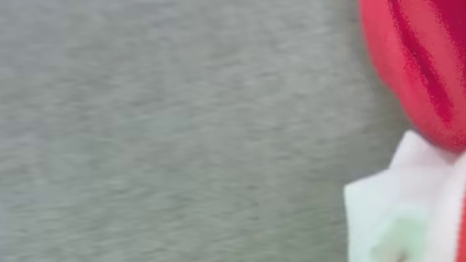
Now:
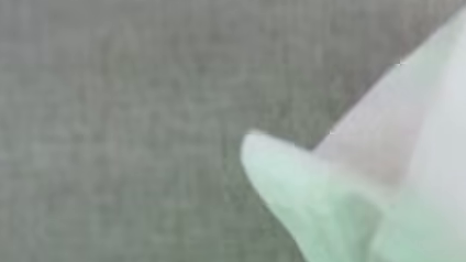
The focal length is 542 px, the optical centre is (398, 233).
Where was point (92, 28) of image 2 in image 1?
out of view
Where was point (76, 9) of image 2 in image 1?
out of view
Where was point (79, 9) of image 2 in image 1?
out of view
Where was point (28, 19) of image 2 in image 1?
out of view
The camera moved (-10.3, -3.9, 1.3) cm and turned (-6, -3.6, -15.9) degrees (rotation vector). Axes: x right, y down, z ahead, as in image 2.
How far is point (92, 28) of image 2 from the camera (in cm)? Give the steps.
Same point in image 1: out of view, so can't triangulate
Depth by eye: about 11.4 cm
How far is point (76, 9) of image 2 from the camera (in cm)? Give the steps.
Same point in image 1: out of view, so can't triangulate
Depth by eye: about 11.4 cm
